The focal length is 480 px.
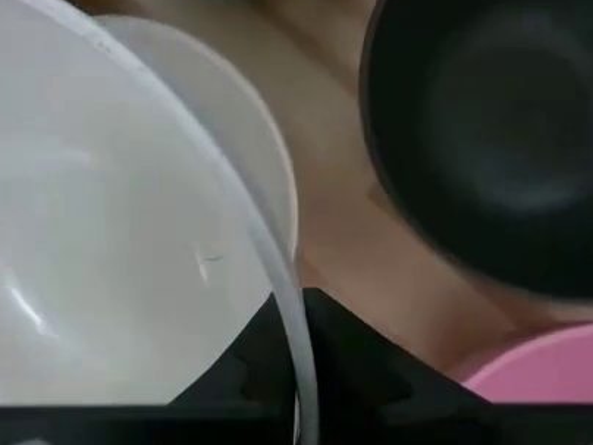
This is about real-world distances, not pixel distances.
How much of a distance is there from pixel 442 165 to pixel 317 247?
0.236 feet

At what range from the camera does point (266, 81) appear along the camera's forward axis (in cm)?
24.6

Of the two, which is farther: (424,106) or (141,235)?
(424,106)

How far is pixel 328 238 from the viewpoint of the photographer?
0.808 feet

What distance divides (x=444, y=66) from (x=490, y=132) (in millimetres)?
38

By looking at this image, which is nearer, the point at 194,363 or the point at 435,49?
the point at 194,363

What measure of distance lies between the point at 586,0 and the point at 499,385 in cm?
17.3

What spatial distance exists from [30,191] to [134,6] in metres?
0.168

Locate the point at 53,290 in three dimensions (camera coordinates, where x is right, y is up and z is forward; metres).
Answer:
(-0.070, -0.020, 0.131)

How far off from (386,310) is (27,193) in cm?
17.9

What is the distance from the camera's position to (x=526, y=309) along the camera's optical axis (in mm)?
242

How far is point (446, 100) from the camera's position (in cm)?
23.0

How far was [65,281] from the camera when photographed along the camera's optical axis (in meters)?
0.130

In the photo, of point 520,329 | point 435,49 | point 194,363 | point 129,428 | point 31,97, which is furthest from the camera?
point 520,329

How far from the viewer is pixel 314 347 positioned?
8.5cm

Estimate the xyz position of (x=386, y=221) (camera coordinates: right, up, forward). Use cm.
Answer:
(4.5, 0.1, 24.4)

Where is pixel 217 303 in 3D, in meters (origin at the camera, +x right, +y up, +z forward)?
(-0.021, -0.021, 0.123)

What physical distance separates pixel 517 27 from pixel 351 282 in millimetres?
140

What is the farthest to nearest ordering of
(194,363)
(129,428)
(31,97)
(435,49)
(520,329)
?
(520,329) → (435,49) → (194,363) → (31,97) → (129,428)

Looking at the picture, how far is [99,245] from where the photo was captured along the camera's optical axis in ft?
0.417

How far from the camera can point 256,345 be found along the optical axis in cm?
7.6

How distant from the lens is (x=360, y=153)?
244 mm

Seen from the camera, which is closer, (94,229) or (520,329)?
(94,229)
